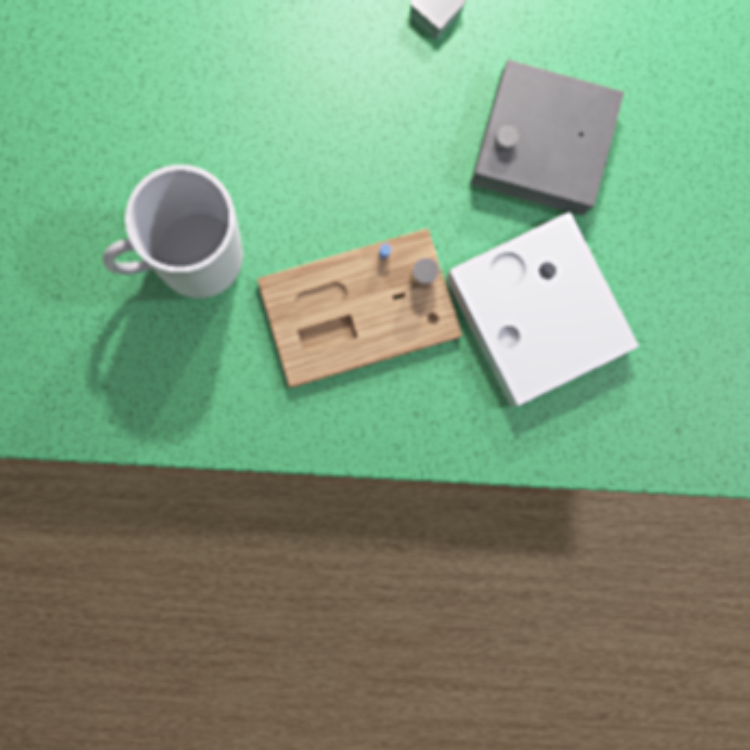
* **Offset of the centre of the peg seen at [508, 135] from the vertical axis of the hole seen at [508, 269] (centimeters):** 11.7
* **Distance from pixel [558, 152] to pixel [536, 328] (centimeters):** 16.2
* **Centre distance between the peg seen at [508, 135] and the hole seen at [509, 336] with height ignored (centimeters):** 17.9
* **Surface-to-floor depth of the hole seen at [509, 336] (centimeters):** 0.9
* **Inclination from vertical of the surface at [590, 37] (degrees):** 90
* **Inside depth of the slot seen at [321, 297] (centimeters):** 0.4
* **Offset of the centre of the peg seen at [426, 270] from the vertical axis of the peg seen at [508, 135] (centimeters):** 14.2
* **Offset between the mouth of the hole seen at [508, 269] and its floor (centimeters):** 0.5
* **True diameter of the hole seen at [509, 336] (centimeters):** 2.2
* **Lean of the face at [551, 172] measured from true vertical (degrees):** 90
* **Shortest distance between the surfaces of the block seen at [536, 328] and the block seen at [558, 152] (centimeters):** 1.0
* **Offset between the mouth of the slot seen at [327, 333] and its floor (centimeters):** 0.9
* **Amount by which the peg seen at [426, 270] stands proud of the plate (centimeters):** 2.4
